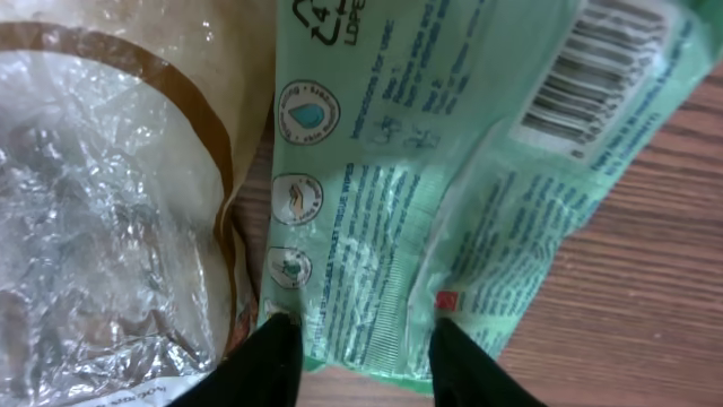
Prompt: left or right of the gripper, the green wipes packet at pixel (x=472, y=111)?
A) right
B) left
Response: A)

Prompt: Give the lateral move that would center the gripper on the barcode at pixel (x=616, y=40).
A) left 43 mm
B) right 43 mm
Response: B)

